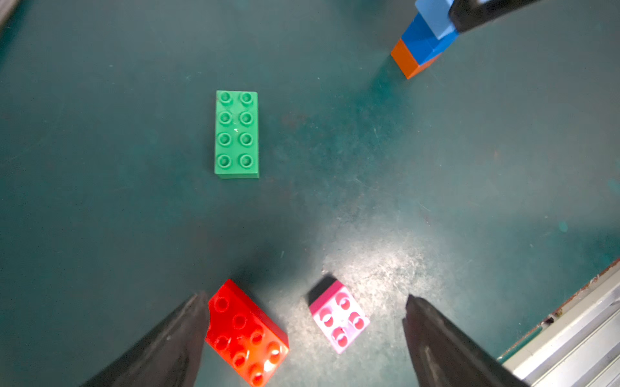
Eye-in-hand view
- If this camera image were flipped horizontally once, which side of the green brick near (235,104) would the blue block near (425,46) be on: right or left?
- Left.
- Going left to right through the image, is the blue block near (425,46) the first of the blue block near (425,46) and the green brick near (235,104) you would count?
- No.
